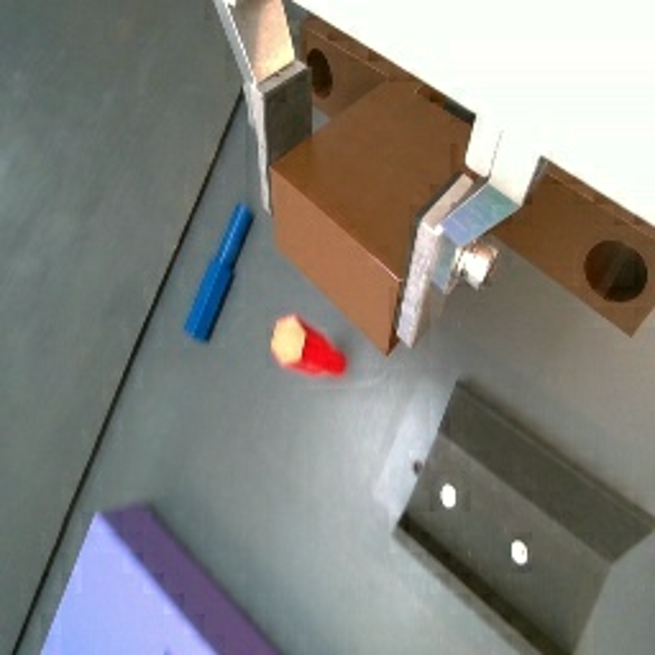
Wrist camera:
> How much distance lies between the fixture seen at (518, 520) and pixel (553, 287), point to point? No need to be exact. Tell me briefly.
About 5 inches apart.
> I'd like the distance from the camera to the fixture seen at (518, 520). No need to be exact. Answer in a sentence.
It's about 11 inches away.
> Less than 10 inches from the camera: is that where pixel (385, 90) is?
yep
